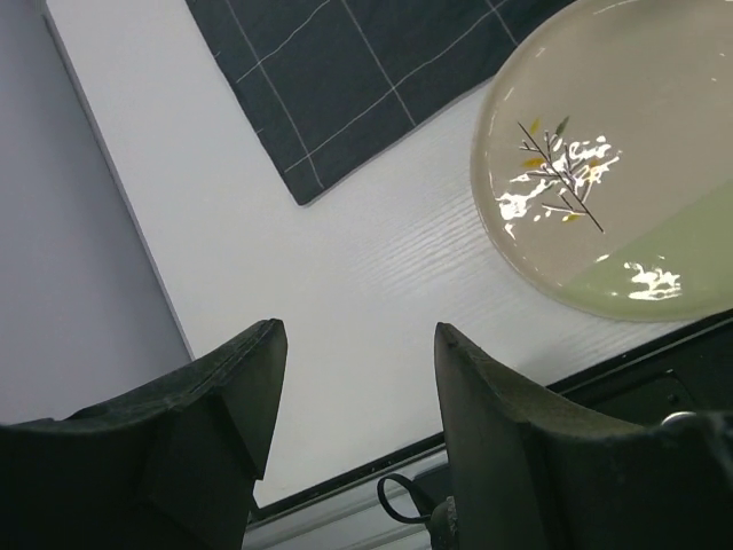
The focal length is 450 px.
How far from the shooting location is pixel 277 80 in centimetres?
38.1

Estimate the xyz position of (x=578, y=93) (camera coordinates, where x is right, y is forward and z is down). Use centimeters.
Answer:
(13.6, 29.2, -12.2)

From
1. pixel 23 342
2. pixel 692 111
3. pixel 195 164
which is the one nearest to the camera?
pixel 692 111

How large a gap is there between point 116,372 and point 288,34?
334 millimetres

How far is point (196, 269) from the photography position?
425 millimetres

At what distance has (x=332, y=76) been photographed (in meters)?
0.36

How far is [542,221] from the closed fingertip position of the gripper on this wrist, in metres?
0.20

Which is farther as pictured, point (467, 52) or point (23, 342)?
point (23, 342)

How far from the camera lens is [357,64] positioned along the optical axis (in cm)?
35.3

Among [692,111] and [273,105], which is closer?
[692,111]

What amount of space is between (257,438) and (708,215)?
0.29m

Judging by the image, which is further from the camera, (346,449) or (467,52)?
(346,449)

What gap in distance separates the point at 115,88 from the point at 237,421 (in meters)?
0.49

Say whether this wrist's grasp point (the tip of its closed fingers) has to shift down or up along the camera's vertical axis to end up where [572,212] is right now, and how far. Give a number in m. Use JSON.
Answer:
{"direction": "up", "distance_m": 0.060}

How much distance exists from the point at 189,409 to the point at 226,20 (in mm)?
426

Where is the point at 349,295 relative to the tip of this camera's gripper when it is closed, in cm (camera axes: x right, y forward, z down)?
(-1.3, 21.5, -0.4)

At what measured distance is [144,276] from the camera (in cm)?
48.4

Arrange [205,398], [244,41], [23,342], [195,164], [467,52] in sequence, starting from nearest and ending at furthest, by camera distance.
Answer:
[205,398], [467,52], [23,342], [244,41], [195,164]

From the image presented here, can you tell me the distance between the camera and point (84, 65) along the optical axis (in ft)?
1.56

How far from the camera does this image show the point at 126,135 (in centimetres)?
45.6

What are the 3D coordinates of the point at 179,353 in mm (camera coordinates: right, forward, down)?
(-203, 471, 78)

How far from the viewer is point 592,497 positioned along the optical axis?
46 mm

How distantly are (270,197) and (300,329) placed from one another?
0.385 ft

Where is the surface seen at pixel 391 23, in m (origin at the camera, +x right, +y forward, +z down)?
(0.015, 0.343, -0.197)

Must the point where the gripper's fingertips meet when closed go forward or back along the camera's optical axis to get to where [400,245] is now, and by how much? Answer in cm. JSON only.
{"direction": "forward", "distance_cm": 19.8}

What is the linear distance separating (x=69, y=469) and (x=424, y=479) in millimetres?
322

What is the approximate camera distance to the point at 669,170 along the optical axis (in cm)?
27.4
